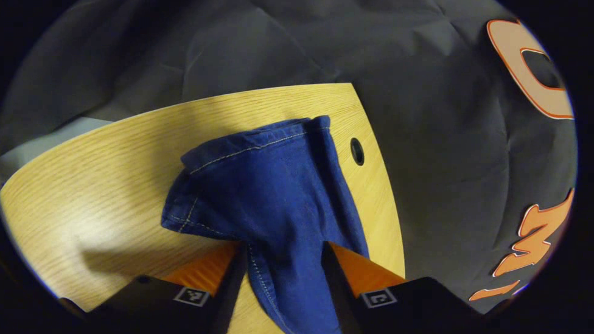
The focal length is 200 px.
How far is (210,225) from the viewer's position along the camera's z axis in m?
0.117

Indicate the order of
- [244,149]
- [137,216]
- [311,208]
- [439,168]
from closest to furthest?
[137,216] → [244,149] → [311,208] → [439,168]

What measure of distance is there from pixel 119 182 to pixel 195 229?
58 millimetres

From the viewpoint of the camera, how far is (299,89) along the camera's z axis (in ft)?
0.802

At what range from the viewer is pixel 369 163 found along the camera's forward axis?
1.273 feet

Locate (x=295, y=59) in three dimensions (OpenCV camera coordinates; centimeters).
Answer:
(0.0, -31.7, 43.6)

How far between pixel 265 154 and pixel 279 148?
0.062 ft

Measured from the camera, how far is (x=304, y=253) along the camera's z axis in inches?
6.49

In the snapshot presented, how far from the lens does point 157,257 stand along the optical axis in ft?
0.267

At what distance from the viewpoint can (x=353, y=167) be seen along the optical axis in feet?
1.048

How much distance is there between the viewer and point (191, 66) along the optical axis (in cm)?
45.7

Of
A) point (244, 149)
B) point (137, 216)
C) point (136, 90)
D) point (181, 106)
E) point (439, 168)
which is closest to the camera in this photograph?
point (137, 216)

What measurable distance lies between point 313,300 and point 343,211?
122 millimetres

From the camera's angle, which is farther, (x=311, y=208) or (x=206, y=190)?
(x=311, y=208)

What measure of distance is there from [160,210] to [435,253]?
0.735 meters

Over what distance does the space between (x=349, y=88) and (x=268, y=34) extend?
260mm

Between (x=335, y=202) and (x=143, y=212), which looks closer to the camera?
(x=143, y=212)

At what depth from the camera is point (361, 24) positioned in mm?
317

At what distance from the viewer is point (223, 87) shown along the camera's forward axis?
52.3 cm

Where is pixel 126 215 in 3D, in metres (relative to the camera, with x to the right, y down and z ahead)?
(-0.098, 0.032, 0.077)

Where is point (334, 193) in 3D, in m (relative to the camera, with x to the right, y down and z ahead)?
(0.043, 0.034, 0.218)

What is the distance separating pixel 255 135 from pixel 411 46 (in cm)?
43.2
